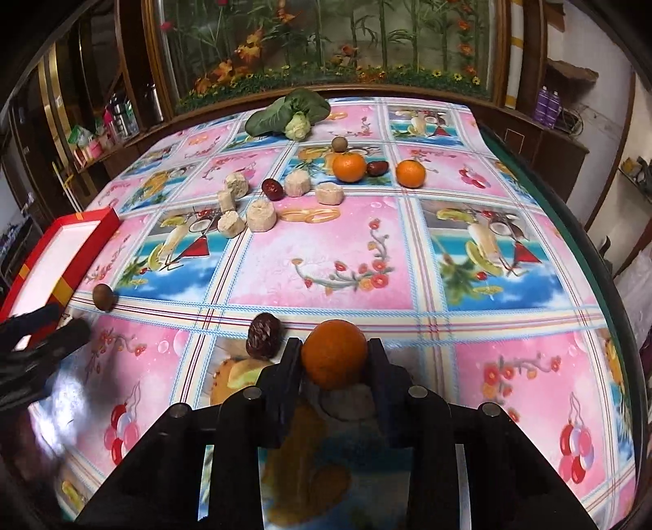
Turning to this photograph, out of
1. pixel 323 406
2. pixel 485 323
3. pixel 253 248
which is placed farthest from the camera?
pixel 253 248

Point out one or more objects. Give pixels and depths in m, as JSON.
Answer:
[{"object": "glossy fruit-print tablecloth", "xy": [326, 261], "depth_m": 0.180}, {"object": "round orange tangerine", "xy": [334, 353], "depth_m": 0.098}, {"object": "wrinkled dark-red date", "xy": [263, 334], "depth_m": 0.129}]

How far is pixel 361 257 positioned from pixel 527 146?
134.8 cm

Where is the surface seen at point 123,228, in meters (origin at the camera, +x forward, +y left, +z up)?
(0.248, 0.285, 0.070)

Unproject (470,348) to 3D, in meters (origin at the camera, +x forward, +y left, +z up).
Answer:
(0.130, -0.082, -0.041)

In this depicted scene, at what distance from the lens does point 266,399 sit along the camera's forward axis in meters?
0.07

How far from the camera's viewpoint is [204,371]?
130 millimetres

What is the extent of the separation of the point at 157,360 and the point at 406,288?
177 millimetres

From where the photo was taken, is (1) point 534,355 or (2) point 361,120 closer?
(1) point 534,355

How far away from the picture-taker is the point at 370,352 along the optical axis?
103mm

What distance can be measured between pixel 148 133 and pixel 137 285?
4.886 feet

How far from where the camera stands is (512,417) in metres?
0.10

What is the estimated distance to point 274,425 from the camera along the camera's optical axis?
0.201 feet

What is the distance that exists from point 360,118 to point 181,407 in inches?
18.45

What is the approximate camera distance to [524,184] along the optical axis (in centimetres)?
25.8

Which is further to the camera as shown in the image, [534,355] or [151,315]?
[151,315]

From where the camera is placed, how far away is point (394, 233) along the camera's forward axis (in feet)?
0.64

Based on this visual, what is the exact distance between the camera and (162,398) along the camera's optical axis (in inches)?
4.62
